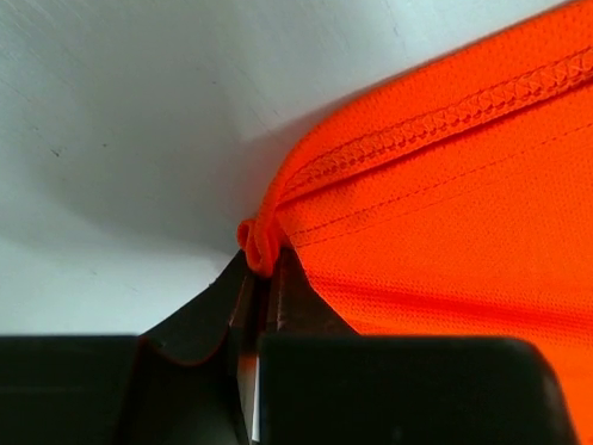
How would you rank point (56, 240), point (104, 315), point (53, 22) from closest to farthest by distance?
point (53, 22), point (56, 240), point (104, 315)

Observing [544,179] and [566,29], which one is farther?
[544,179]

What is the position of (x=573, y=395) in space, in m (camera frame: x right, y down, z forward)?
(0.137, 0.086, 0.236)

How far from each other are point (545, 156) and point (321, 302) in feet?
0.225

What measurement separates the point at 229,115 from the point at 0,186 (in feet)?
0.222

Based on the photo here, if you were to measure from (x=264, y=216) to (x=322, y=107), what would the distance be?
0.118ft

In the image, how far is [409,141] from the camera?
112mm

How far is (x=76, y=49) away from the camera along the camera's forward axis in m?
0.091

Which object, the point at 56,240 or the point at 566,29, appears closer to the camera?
the point at 566,29

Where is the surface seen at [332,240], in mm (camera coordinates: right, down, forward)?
(10, 5, 139)

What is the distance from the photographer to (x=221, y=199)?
0.129 m

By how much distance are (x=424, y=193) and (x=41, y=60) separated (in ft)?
0.314

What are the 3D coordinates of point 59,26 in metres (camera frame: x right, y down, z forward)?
(-0.045, -0.037, 0.086)

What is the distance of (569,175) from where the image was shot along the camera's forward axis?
0.123 meters

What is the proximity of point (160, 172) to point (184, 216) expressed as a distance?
0.019 meters

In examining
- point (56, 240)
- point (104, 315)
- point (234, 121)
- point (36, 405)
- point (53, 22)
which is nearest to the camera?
point (36, 405)

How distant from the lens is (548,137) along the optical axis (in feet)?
0.369

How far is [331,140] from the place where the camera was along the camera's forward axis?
11.1 cm

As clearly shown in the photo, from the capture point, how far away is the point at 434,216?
0.436 ft

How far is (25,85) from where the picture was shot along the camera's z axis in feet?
0.317

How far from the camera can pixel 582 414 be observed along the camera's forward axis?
25.9 centimetres

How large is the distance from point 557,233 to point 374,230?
2.24 inches

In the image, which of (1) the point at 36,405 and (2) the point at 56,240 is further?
(2) the point at 56,240
